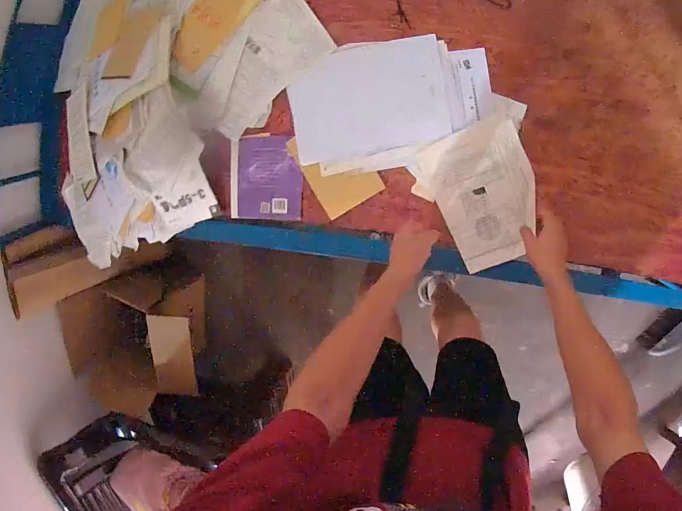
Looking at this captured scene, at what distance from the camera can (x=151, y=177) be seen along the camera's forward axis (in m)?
0.740

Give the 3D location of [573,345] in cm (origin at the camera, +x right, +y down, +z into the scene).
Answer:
(28.3, 11.0, 39.1)

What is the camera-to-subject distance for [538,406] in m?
1.015

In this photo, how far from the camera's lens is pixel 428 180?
2.190 feet

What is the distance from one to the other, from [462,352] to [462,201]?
0.913 ft

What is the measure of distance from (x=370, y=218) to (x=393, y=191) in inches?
2.67

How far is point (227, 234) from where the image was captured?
0.803 meters

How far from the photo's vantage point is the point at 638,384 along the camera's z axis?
3.391 feet

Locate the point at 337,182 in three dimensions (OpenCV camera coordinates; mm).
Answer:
(-9, -139, 711)

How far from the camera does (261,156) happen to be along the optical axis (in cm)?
72.8

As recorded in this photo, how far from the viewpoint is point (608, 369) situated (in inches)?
13.09

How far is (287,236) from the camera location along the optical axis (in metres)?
0.779

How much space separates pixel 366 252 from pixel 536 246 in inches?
13.40

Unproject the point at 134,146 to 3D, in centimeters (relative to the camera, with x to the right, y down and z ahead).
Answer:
(-46.8, -23.9, 71.7)

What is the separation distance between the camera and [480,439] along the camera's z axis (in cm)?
46.9
